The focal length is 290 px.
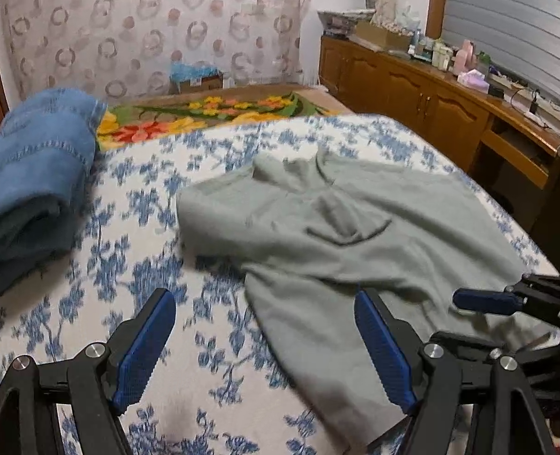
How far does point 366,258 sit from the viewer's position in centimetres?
23.0

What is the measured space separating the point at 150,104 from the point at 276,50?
1.12 m

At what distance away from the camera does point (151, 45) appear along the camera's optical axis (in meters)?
1.47

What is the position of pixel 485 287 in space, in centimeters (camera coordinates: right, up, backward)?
(19.4, -5.7, -21.5)

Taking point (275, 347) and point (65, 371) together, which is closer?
point (65, 371)

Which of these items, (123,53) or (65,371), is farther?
(123,53)

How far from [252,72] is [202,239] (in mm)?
1997

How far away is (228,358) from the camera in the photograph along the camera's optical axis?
16.7cm

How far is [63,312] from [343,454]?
22.1cm

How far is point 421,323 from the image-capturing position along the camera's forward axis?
0.625ft

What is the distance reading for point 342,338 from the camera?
18.2 centimetres

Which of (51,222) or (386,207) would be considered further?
(386,207)

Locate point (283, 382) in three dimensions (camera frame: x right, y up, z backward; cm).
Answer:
(0.3, -9.5, -15.8)

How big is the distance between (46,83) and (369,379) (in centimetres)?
225.4

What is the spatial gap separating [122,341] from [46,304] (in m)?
0.18

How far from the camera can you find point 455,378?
0.182 ft

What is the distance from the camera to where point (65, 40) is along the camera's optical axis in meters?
1.16

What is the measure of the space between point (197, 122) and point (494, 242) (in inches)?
40.70

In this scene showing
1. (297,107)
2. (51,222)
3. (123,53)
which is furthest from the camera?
(123,53)

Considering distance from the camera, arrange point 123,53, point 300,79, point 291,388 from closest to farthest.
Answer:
point 291,388 → point 123,53 → point 300,79

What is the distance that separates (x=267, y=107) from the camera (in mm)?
1149

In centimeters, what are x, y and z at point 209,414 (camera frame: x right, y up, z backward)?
(-4.0, -11.0, -13.8)

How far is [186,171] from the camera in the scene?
312mm
